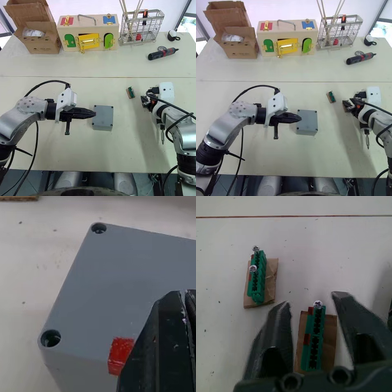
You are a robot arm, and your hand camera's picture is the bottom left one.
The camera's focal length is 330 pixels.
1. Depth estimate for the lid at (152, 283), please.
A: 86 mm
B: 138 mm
B
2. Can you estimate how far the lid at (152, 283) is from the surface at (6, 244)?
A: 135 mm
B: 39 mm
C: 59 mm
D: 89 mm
A
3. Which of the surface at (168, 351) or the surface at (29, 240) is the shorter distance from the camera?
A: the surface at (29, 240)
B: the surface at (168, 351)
B
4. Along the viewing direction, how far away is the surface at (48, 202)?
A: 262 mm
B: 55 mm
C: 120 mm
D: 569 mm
A
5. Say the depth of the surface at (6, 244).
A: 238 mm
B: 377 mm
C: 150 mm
A
